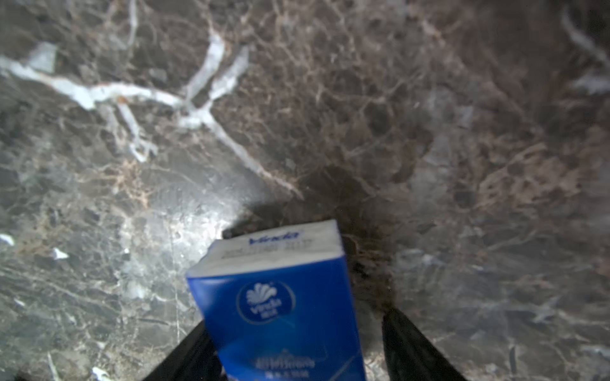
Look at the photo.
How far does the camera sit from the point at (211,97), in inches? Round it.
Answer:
3 inches, roughly.
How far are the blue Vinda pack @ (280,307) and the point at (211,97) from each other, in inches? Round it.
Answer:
I'd say 3 inches.
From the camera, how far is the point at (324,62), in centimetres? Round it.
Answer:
Looks like 7 centimetres.
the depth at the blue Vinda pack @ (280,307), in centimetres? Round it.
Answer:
Around 7 centimetres.
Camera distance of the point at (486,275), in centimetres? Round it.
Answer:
It's roughly 8 centimetres from the lens.
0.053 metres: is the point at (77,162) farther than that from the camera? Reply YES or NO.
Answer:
YES
